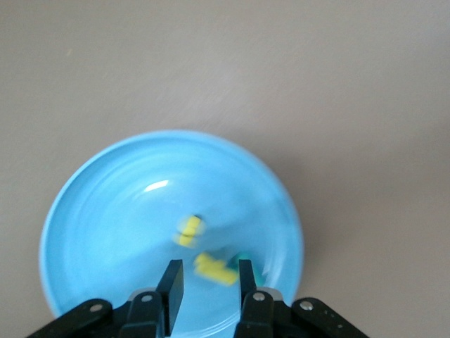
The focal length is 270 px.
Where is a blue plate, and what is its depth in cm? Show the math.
Location: (116, 216)
Endpoints: (50, 210), (302, 256)
Size in pixels = sqrt((302 - 50)^2 + (256 - 210)^2) = 256 px
Real size ≈ 19.6 cm
Distance from the camera = focal length * real size / size in pixels = 270 * 19.6 / 256 = 20.7 cm
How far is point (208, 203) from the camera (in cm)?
22.4
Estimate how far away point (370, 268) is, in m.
0.249
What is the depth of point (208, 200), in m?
0.223
